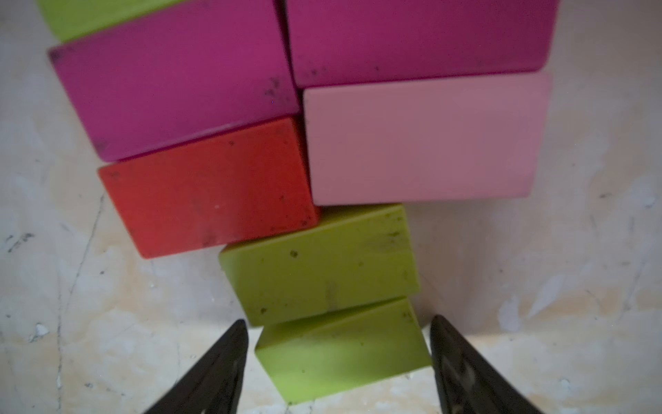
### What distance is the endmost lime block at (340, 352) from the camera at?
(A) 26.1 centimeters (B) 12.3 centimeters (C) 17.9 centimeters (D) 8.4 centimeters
(D)

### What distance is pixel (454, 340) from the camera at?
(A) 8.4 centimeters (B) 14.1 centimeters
(A)

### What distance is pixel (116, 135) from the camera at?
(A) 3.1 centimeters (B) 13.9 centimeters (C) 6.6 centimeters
(C)

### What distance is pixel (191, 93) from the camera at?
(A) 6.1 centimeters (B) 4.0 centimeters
(A)

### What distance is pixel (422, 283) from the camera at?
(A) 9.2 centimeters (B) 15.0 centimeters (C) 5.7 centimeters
(A)

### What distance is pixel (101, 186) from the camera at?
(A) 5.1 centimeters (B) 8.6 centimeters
(B)

